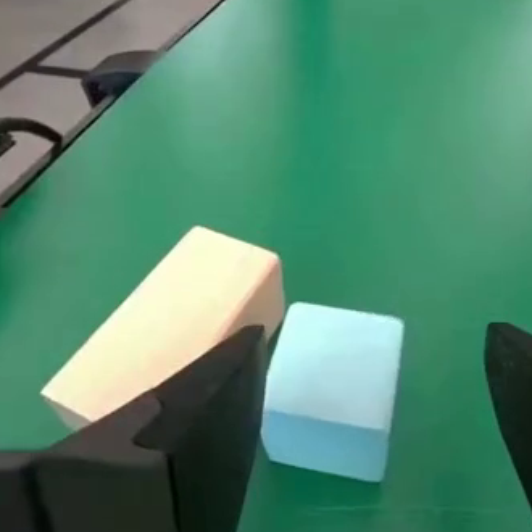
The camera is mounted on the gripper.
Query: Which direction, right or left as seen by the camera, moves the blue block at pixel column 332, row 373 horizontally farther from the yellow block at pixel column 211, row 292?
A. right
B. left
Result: A.
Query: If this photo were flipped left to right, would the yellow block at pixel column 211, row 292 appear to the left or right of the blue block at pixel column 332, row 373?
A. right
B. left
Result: A.
